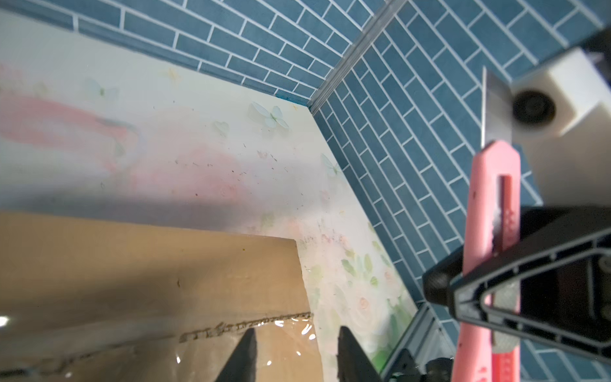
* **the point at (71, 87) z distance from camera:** 321 millimeters
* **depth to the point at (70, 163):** 269 millimeters
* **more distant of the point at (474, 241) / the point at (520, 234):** The point at (520, 234)
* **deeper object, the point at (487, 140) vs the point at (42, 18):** The point at (42, 18)
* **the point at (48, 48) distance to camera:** 331 millimeters
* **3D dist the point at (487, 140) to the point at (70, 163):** 421 millimeters
